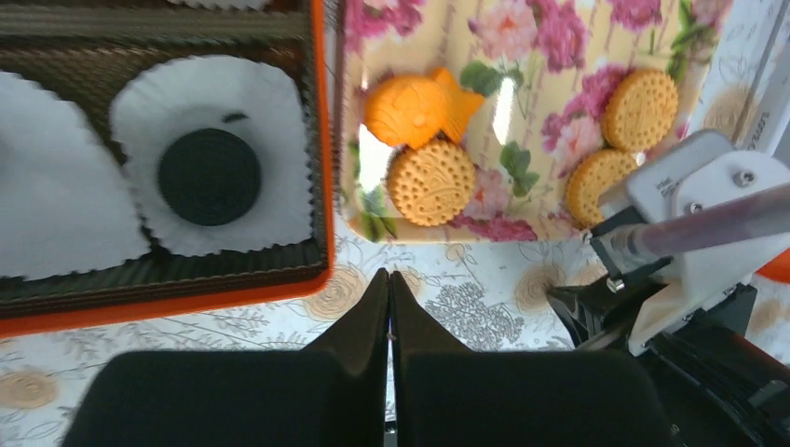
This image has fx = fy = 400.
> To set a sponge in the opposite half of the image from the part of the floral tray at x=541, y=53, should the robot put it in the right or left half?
Left
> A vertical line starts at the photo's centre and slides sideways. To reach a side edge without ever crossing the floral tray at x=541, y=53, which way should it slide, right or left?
Left
